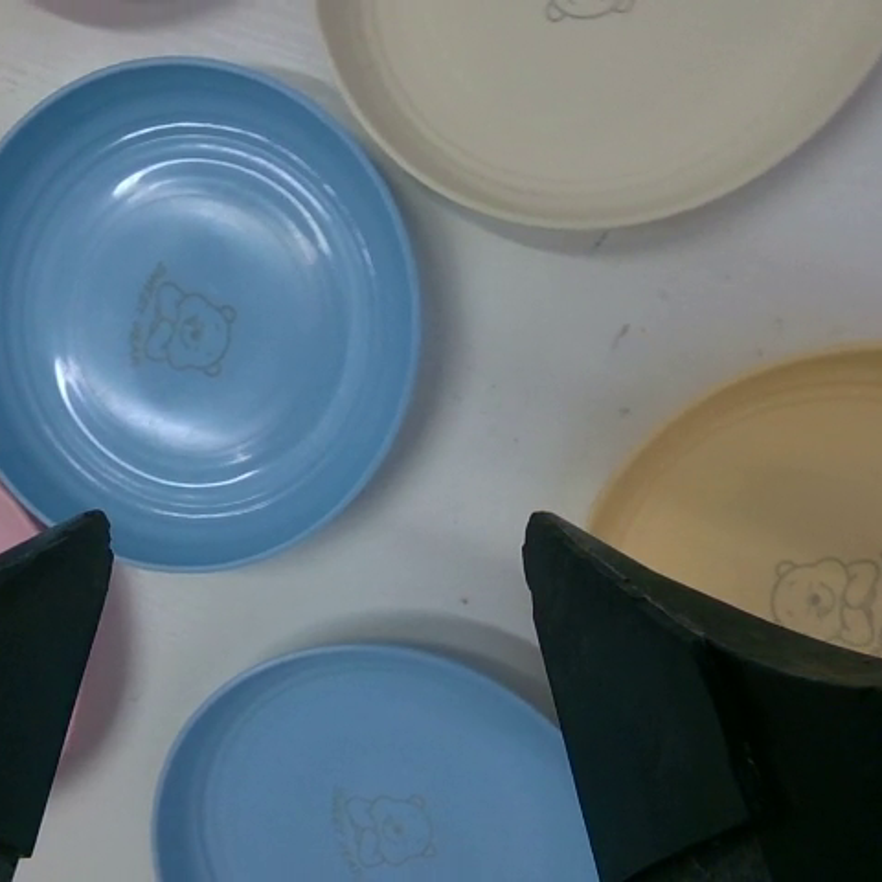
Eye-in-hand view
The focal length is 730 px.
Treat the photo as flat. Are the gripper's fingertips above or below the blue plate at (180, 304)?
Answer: Below.
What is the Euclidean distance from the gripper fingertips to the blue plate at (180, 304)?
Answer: About 180 millimeters.
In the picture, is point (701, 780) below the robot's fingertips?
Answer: Yes.
